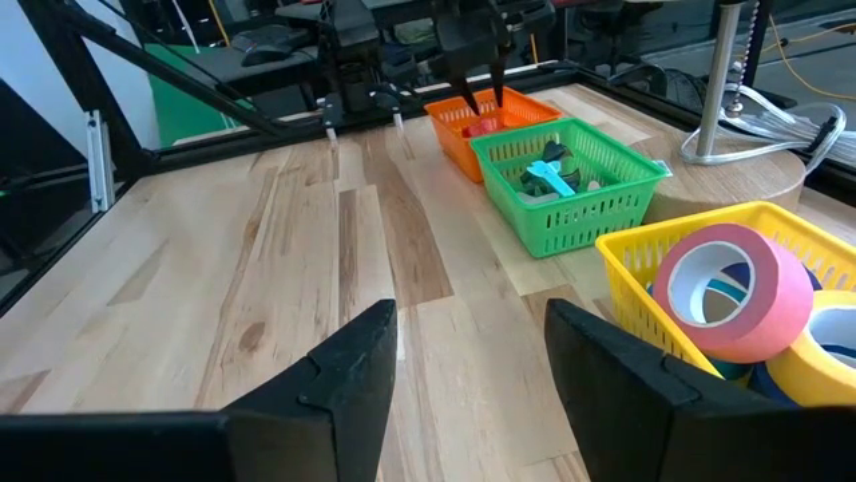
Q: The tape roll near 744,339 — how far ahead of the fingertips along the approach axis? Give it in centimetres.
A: 5.8 cm
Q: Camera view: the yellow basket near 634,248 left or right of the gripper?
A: right
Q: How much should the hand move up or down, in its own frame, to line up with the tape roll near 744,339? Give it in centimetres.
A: down by 4.6 cm
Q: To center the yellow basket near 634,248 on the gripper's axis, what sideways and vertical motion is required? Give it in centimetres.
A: right by 10.9 cm, down by 4.1 cm
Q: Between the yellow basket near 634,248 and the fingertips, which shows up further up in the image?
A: the yellow basket near 634,248
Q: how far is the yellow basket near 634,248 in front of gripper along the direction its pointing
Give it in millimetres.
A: 149 mm
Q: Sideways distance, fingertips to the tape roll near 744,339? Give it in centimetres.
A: right by 11.8 cm
